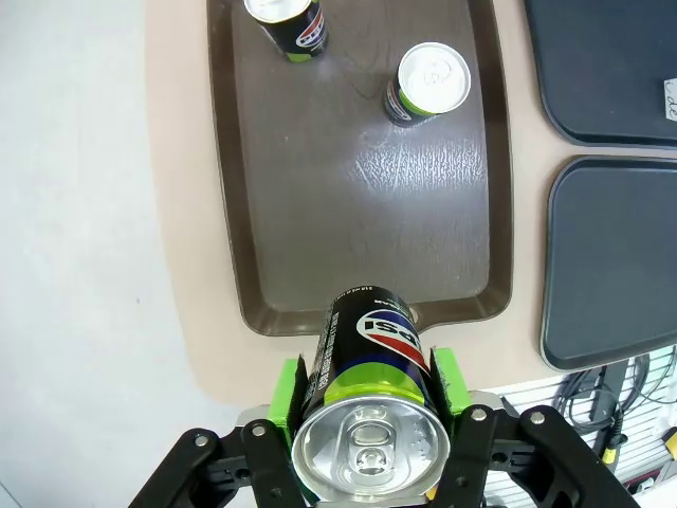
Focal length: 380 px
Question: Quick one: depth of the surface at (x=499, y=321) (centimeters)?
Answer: ~41.5 centimeters

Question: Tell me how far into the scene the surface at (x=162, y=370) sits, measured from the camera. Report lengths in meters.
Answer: ~0.471 meters

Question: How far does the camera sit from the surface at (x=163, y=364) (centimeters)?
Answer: ~46.6 centimeters

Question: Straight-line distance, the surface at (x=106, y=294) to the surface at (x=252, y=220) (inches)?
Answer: ~9.1 inches

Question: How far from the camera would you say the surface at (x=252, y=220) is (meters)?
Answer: ~0.393 meters

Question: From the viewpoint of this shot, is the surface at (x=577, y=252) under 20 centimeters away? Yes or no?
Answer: no

